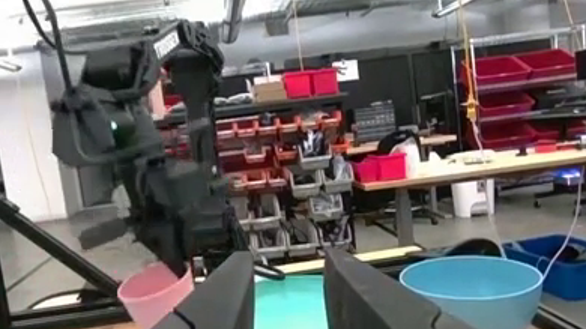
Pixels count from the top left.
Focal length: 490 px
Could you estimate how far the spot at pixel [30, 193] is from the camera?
around 473.9 cm

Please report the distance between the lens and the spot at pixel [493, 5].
around 512.4 cm

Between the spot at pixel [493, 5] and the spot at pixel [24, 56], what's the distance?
around 479.6 cm

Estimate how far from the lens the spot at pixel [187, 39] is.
around 68.6 cm

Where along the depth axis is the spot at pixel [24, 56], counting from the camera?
around 480.6 cm

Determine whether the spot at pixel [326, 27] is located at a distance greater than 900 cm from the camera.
no

